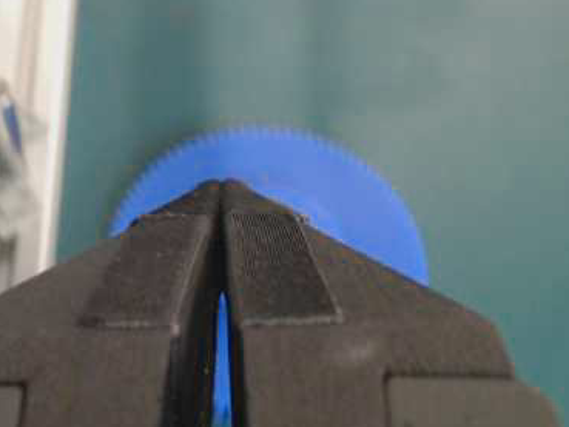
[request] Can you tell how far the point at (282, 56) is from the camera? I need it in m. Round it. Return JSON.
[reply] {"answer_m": 0.47}
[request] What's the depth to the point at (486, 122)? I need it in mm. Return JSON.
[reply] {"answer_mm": 466}
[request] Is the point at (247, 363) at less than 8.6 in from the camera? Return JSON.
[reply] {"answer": true}
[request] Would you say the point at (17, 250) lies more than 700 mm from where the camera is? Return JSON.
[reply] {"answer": false}
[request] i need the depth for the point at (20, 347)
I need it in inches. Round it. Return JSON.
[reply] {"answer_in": 4}
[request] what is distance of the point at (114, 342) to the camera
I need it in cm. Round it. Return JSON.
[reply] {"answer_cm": 10}
